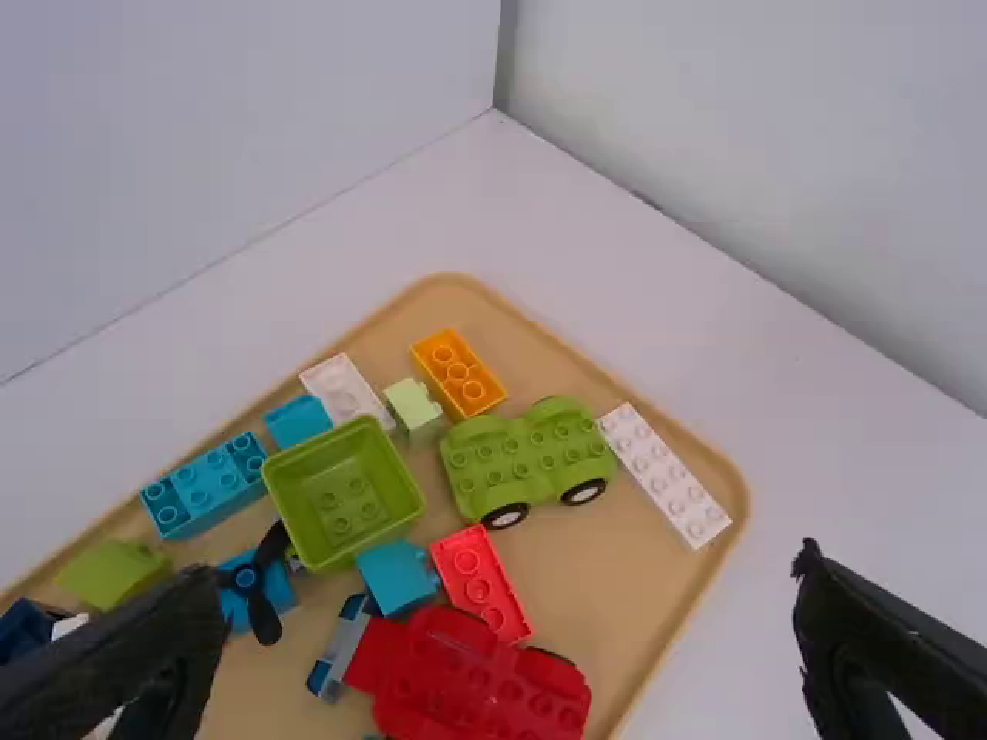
Which side should the gripper move toward to decrease its distance from the green car at pixel (528,457)?

right

Is the white brick at pixel (662,477) positioned on the right or on the left of the orange brick at pixel (458,375), as seen in the image?

right

Is moving left what the small pale green brick at pixel (414,403) must do to come in line with the stationary gripper? True or false?

false

So if the red car at pixel (477,680) were to go to where the small pale green brick at pixel (414,403) is, what's that move in the camera's left/right, up/down and forward/back? [inches]

left 1.6, up 4.8, forward 3.1

